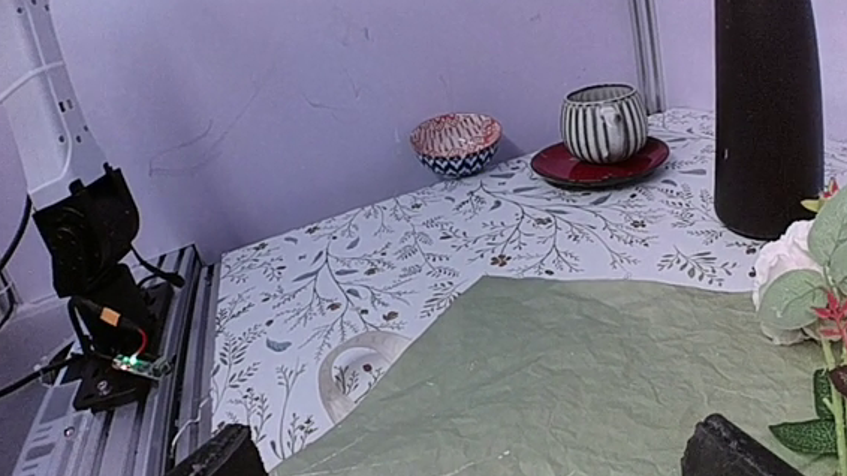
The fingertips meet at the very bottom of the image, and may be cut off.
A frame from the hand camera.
Quick one: fingertip distance to the black vase @ (769, 130) in millimeters? Number only.
=> 330
